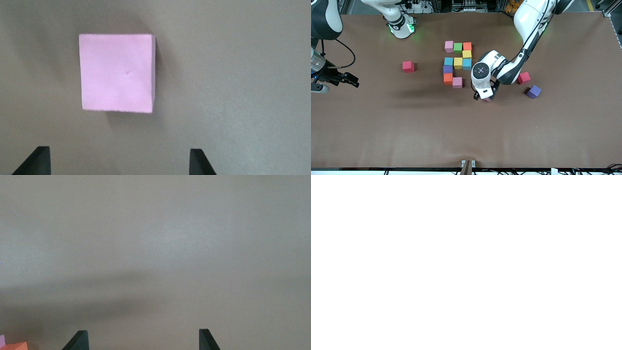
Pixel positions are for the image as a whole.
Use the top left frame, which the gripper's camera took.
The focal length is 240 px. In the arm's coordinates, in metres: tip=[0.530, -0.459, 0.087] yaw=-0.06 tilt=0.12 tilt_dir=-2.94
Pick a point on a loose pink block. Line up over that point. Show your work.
Loose pink block: pixel (116, 74)
Where the gripper would land: (136, 118)
Gap right in the image ≈ -0.007 m
Gap up in the image ≈ 0.056 m
Image right, in the arm's axes = (cos(yaw), sin(yaw)) = (cos(-0.06), sin(-0.06)) = (0.998, -0.060)
Image up, in the arm's axes = (-sin(yaw), cos(yaw)) = (0.060, 0.998)
Move = gap right · image right + gap up · image up = -0.007 · (0.998, -0.060) + 0.056 · (0.060, 0.998) = (-0.004, 0.056) m
Goal = tip + move = (0.530, -0.459) + (-0.004, 0.056) = (0.526, -0.403) m
Distance to move = √((-0.004)² + 0.056²) = 0.056 m
Already lined up (within 0.02 m)? 0.056 ≥ 0.02, so no
